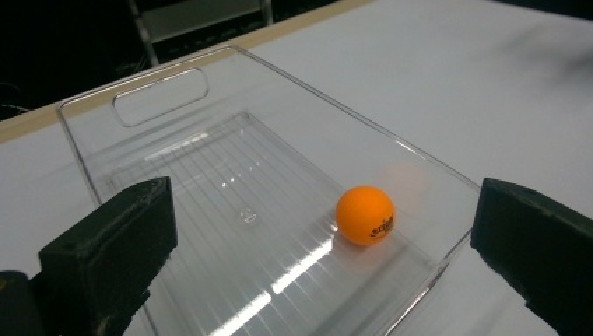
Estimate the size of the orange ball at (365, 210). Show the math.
Real size ≈ 4.0 cm
Edges: (365, 185), (365, 245)
Size in pixels = 245 − 185 = 60 px
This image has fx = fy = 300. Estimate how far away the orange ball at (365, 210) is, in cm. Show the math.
Depth = focal length × real size / size in pixels = 300 × 4.0 / 60 = 20.0 cm
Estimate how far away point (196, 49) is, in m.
2.080
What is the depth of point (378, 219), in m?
0.194
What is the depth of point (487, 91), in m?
0.365
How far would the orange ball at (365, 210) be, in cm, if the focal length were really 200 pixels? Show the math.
Depth = focal length × real size / size in pixels = 200 × 4.0 / 60 = 13.3 cm
